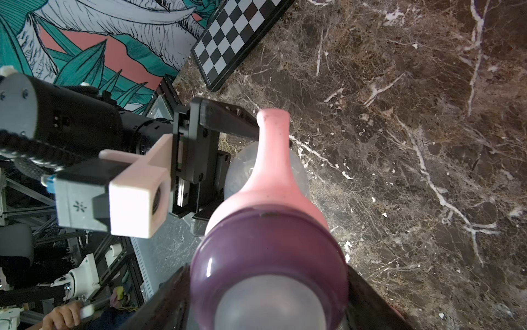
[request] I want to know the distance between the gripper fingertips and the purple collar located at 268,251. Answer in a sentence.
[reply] The purple collar located at 268,251 is 42 millimetres away.
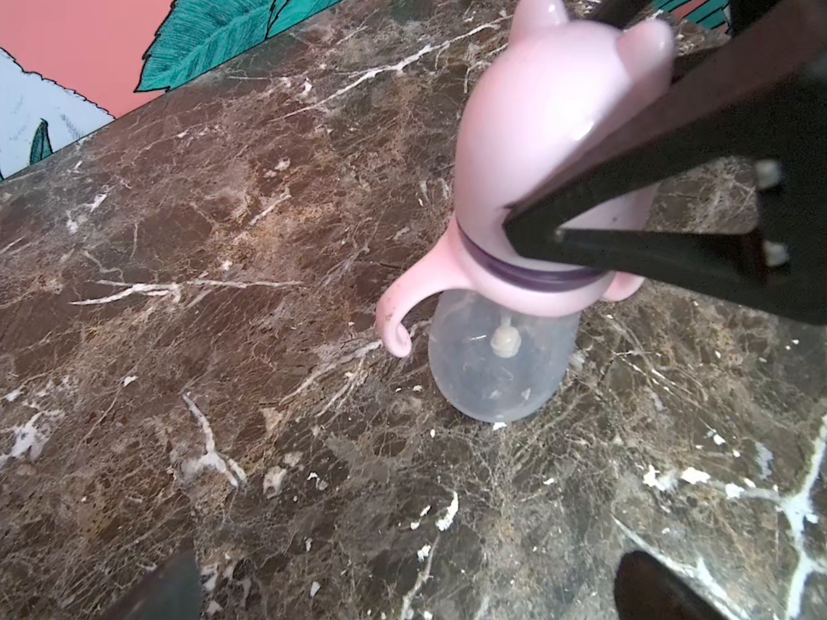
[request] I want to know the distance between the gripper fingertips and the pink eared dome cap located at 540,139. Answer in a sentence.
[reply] The pink eared dome cap located at 540,139 is 106 millimetres away.
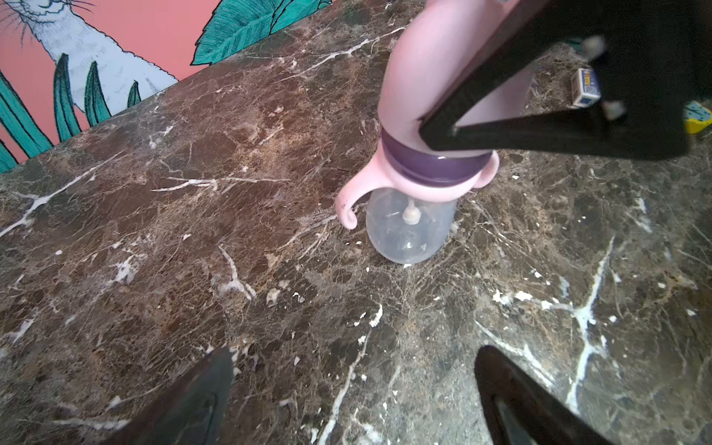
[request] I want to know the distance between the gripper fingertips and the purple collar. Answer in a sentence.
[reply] The purple collar is 92 millimetres away.
